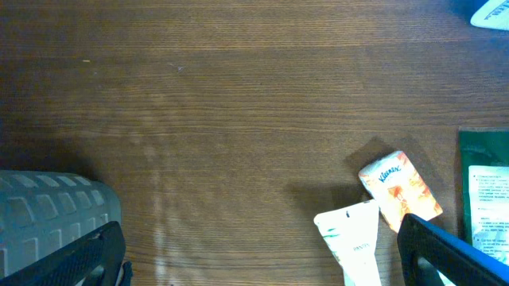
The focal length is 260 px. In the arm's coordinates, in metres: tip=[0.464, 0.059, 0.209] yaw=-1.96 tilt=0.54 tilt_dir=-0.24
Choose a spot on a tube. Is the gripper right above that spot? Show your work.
Tube: pixel (347, 225)
Spot straight below the gripper: (269, 186)
Gap right in the image: about 0.081 m
Gap up in the image: about -0.036 m
Image right, in the arm's axes = (cos(yaw), sin(yaw)) = (cos(-1.96), sin(-1.96)) = (-0.379, -0.925)
Image up, in the arm's axes = (-sin(yaw), cos(yaw)) = (0.925, -0.379)
Move = gap right * image right + gap up * image up = 0.081 * (-0.379, -0.925) + (-0.036) * (0.925, -0.379) = (-0.064, -0.061) m
Goal = tip + move = (0.464, 0.059) + (-0.064, -0.061) = (0.400, -0.002) m
Distance to move = sqrt((-0.064)^2 + (-0.061)^2) = 0.088 m
Lined up (within 0.02 m)? 0.088 >= 0.02, so no
